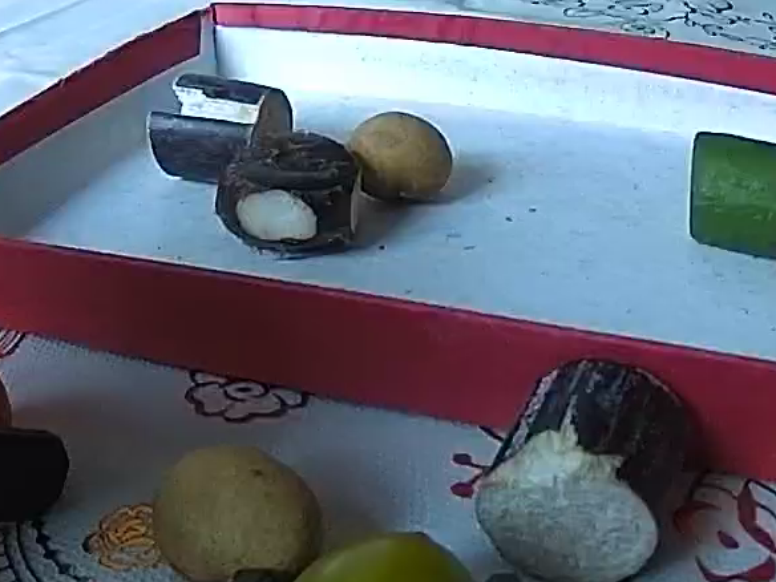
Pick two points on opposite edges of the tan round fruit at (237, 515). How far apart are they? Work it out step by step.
Actual span ≈ 3.1 cm
Edge pixels: (153, 514), (322, 517)
Span in pixels = √((322 - 153)² + (517 - 514)²) = 169 px
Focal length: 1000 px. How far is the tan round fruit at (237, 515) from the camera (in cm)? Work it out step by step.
Depth = focal length · actual span / span in pixels = 1000 · 3.1 / 169 = 18.3 cm
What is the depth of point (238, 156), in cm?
28.4
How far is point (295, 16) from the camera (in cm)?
37.1
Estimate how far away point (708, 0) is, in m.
0.504
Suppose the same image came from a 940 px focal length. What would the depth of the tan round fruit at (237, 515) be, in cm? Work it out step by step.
Depth = focal length · actual span / span in pixels = 940 · 3.1 / 169 = 17.2 cm
